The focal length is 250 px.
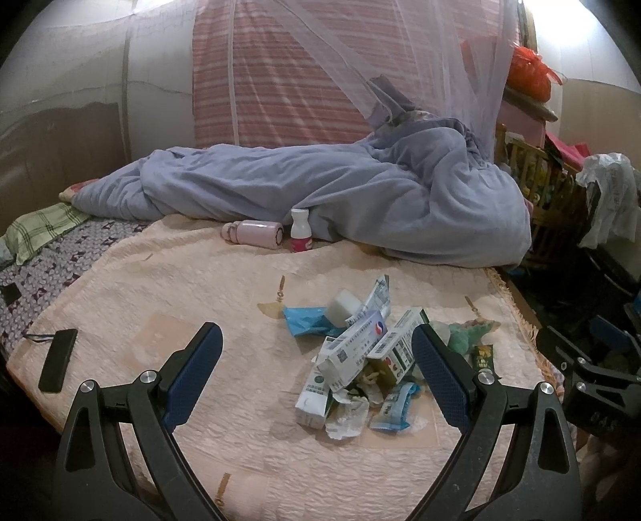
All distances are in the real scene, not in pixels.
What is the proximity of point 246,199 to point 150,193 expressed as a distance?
1.266 ft

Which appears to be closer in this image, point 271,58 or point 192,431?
point 192,431

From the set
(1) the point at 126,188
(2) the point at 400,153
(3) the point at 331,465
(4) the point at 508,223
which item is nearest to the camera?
(3) the point at 331,465

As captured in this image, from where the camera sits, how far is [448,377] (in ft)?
0.242

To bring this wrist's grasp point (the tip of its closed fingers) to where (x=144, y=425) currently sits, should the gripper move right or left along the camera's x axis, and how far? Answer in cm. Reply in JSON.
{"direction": "left", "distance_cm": 4.9}

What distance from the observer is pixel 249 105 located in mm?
1268

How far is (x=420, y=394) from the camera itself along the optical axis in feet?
0.921

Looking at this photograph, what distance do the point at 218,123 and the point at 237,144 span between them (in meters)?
0.287

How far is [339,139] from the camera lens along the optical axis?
1388mm

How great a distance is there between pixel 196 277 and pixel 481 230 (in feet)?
1.917

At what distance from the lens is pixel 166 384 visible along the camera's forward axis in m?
0.065

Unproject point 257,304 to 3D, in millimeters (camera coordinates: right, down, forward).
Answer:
(-109, 78, 439)

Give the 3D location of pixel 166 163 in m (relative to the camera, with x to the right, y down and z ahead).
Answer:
(-0.623, -0.403, 0.820)

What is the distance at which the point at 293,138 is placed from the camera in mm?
1390

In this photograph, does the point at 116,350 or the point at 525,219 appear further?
the point at 525,219

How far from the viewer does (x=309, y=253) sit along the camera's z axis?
533 millimetres

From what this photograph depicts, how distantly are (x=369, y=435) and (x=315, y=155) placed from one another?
59.0cm

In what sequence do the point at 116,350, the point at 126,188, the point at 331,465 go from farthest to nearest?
the point at 126,188, the point at 116,350, the point at 331,465

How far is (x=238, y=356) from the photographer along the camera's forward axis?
13.32 inches

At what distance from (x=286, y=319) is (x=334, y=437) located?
20.6cm

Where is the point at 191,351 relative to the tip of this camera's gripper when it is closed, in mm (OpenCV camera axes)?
(-49, 1, -47)

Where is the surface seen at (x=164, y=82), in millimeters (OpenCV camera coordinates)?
(-1073, -1260, 1136)

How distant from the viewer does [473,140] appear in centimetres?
53.1

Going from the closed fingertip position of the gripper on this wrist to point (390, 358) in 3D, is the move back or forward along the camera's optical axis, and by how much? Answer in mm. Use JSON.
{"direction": "forward", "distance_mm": 138}

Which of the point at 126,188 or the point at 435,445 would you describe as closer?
the point at 435,445

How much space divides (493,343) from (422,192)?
1.074 ft

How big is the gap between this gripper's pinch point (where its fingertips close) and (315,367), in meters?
0.177
